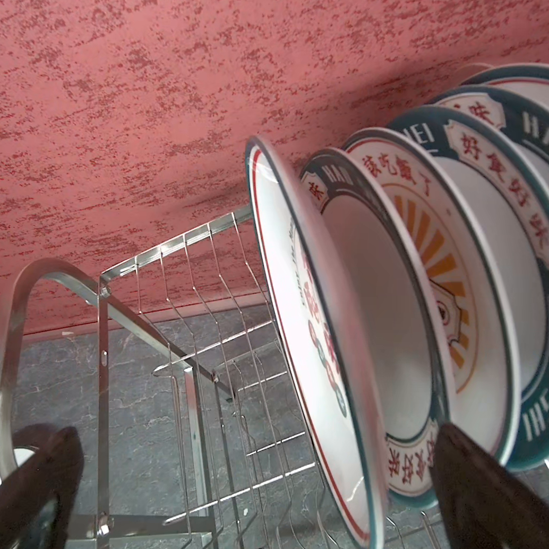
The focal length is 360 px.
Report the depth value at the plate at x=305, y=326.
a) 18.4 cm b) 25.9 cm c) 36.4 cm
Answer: b)
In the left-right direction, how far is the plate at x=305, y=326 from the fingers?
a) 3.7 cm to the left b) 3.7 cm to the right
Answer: b)
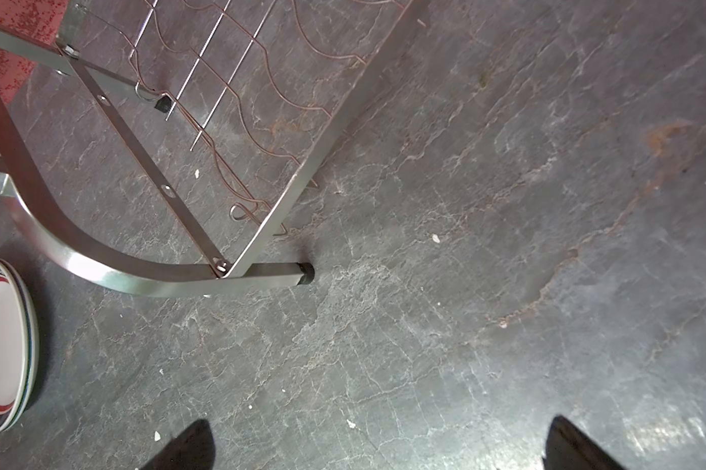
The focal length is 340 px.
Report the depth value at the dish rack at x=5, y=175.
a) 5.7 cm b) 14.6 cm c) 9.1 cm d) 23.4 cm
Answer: b)
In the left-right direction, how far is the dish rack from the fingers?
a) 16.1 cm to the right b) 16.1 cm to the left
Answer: b)
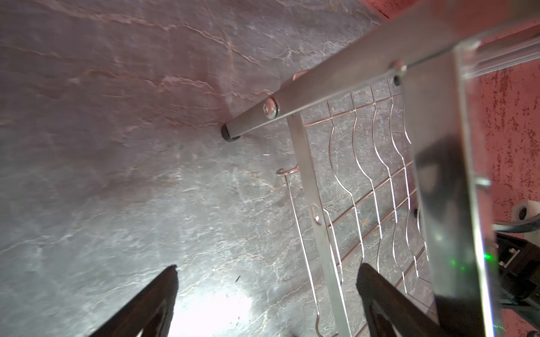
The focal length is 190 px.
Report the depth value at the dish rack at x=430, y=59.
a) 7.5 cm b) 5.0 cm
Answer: b)
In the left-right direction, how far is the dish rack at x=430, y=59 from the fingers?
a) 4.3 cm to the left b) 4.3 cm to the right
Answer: b)
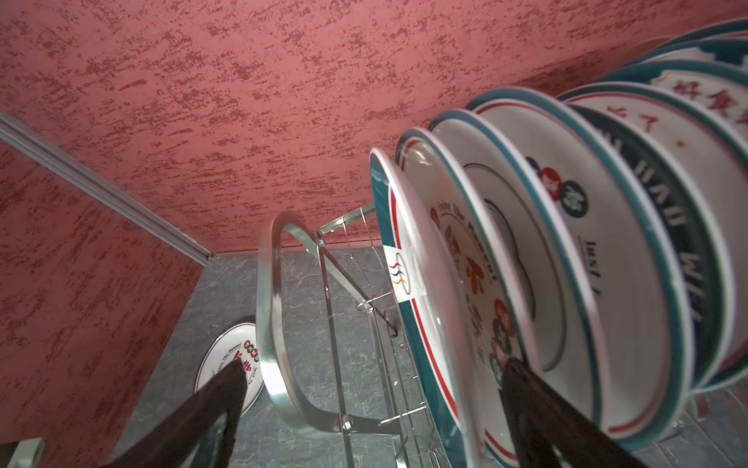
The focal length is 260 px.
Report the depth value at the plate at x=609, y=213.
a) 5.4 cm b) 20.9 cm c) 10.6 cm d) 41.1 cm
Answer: c)
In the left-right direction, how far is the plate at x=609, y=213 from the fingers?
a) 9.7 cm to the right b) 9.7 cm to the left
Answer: a)
